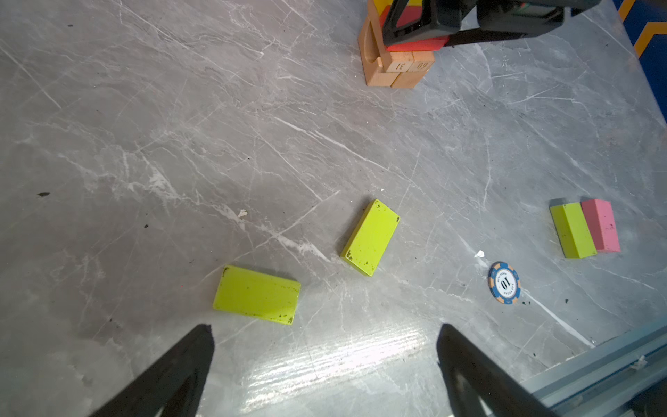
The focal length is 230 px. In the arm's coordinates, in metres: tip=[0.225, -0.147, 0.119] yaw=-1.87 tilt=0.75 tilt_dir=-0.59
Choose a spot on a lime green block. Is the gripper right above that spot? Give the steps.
Lime green block: pixel (253, 294)
Spot straight below the gripper: (292, 305)
Error right in the picture: about -0.029 m
Error up in the picture: about 0.009 m
Picture right, in the arm's axes = (cos(yaw), sin(yaw)) = (cos(-1.87), sin(-1.87)) = (-0.295, -0.956)
Picture up, in the arm's axes = (-sin(yaw), cos(yaw)) = (0.956, -0.295)
Move = error right * picture right + error up * picture up = -0.029 * (-0.295, -0.956) + 0.009 * (0.956, -0.295) = (0.017, 0.025) m
New position = tip + move = (0.225, -0.147) + (0.017, 0.025) = (0.242, -0.122) m
Length of the move = sqrt(0.017^2 + 0.025^2) = 0.030 m
Lined up (within 0.02 m)? 0.030 >= 0.02, so no
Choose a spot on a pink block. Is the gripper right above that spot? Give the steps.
Pink block: pixel (598, 213)
Spot straight below the gripper: (292, 305)
Error right in the picture: about 0.380 m
Error up in the picture: about 0.084 m
Picture right, in the arm's axes = (cos(yaw), sin(yaw)) = (cos(-1.87), sin(-1.87)) = (-0.295, -0.956)
Picture up, in the arm's axes = (-sin(yaw), cos(yaw)) = (0.956, -0.295)
Move = error right * picture right + error up * picture up = 0.380 * (-0.295, -0.956) + 0.084 * (0.956, -0.295) = (-0.032, -0.388) m
New position = tip + move = (0.225, -0.147) + (-0.032, -0.388) = (0.193, -0.535) m
Length of the move = sqrt((-0.032)^2 + (-0.388)^2) = 0.389 m
Lined up (within 0.02 m)? 0.389 >= 0.02, so no
